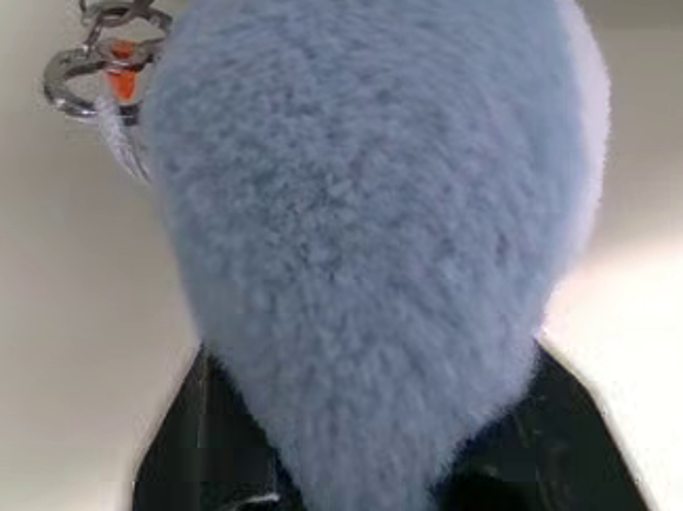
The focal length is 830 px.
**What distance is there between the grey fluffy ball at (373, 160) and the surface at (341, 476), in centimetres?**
2.3 centimeters

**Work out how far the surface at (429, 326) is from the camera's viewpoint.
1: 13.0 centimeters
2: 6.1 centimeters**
2

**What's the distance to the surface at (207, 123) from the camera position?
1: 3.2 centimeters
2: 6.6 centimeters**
2

